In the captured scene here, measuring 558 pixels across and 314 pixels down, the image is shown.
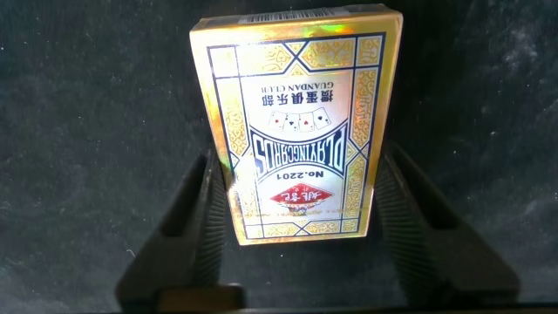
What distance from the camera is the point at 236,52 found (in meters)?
0.09

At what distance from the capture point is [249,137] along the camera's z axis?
10.3 centimetres

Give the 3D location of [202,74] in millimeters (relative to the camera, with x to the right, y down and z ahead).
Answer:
(-23, -26, 90)

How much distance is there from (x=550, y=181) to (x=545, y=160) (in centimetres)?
1.7

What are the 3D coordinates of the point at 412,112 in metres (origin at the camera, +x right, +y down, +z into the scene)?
(0.057, -0.018, 0.114)

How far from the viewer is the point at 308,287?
187mm

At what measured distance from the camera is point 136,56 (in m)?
0.10

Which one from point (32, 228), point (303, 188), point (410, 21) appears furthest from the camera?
point (32, 228)

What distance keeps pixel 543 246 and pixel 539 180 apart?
0.198 feet

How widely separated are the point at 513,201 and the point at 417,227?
0.336 ft

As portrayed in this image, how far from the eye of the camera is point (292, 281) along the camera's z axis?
18.2 centimetres

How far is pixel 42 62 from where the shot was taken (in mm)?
99

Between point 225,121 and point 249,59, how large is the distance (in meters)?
0.02

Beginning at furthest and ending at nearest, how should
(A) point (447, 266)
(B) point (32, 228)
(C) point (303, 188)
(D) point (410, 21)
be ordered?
(B) point (32, 228) → (C) point (303, 188) → (D) point (410, 21) → (A) point (447, 266)

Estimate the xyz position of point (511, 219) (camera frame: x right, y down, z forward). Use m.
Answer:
(0.129, 0.034, 0.151)

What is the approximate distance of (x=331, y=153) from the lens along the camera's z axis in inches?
4.23

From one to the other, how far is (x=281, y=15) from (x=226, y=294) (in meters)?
0.08

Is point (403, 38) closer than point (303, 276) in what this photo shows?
Yes

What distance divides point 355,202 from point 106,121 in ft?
0.36

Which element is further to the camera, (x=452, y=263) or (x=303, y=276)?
(x=303, y=276)

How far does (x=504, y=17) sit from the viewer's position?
0.304 feet

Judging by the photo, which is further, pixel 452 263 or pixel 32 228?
pixel 32 228

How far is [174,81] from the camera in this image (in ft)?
0.34
